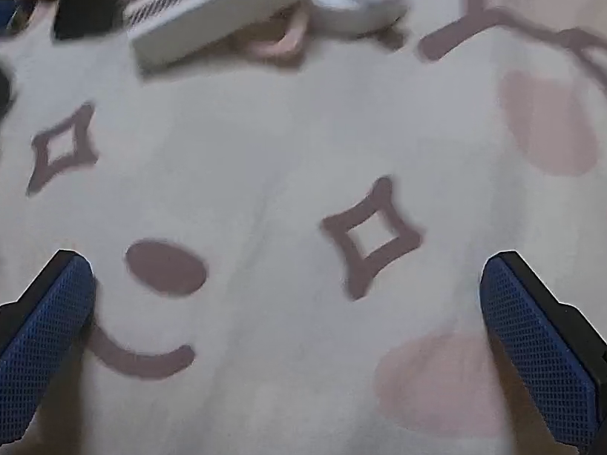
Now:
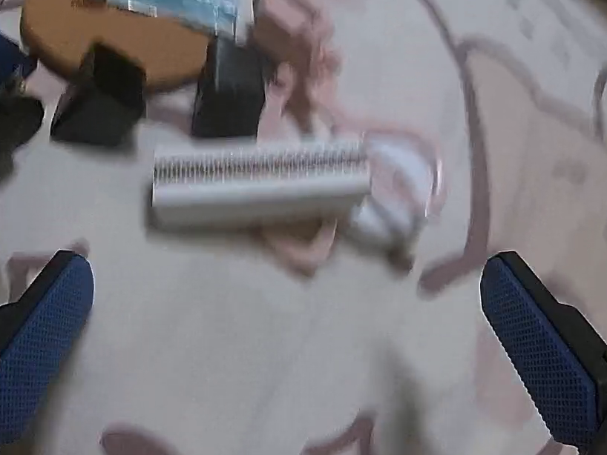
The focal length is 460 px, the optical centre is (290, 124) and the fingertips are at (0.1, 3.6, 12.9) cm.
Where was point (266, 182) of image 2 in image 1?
out of view
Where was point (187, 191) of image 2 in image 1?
[152, 22]
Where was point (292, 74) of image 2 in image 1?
out of view
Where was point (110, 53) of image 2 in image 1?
out of view
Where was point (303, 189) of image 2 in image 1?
out of view
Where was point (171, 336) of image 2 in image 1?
[172, 151]
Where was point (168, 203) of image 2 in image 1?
[140, 36]
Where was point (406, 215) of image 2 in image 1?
out of view
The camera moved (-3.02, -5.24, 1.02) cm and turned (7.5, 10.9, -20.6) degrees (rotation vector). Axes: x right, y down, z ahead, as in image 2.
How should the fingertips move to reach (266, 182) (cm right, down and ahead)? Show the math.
Match in image 1: out of view, so can't triangulate
Estimated depth: about 13.2 cm
Right of the camera = (x - centre x) * depth / focal length = (266 - 290) * 13.2 / 460 = -0.7 cm
Down from the camera = (y - centre y) * depth / focal length = (182 - 124) * 13.2 / 460 = 1.7 cm
Offset = (right, down, depth) - fingertips = (-0.7, 1.7, 13.2) - (0.1, 3.6, 12.9) = (-0.8, -1.9, 0.3) cm
Would the fingertips close on that exact spot? no
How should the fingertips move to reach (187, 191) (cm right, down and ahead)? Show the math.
Match in image 1: (152, 22)
Lens distortion: small
Corrected for the turn = (152, 22) rotated by (-7.5, -10.9, 20.6) degrees = (94, 18)
Disparity in y = 18 - 191 = -173 px
Pixels from centre = 18 - 124 = -106 px
Depth = (focal length * move down - pixels from centre * move ahead) / disparity = (460 * (-5.24) - (-106) * 1.02) / (-173) = (-2410.4 - (-108.12)) / (-173) = -2302.28 / (-173) = 13.3 cm
Right of the camera = (x - centre x) * depth / focal length = (187 - 290) * 13.3 / 460 = -3.0 cm
Down from the camera = (y - centre y) * depth / focal length = (191 - 124) * 13.3 / 460 = 1.9 cm
Offset = (right, down, depth) - fingertips = (-3.0, 1.9, 13.3) - (0.1, 3.6, 12.9) = (-3.1, -1.7, 0.4) cm
Would the fingertips close on that exact spot? maybe
